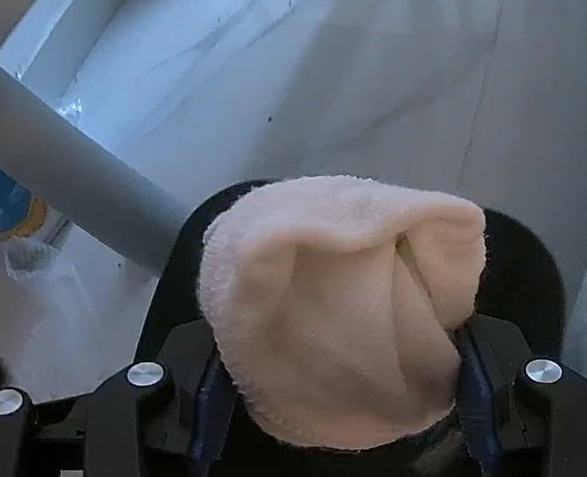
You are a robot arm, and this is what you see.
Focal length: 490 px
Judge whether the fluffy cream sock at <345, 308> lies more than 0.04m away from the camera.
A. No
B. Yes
B

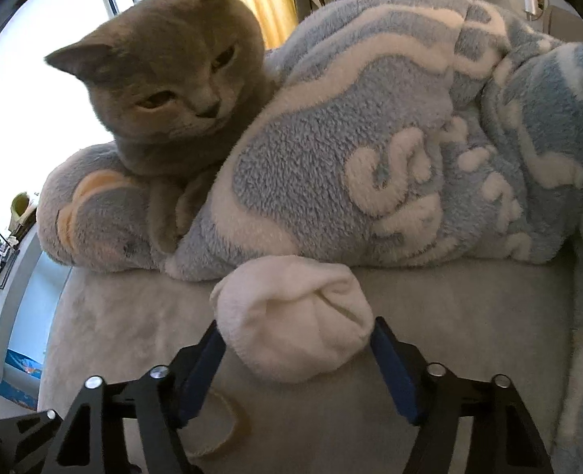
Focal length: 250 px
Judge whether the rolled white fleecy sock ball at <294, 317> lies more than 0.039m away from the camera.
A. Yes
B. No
A

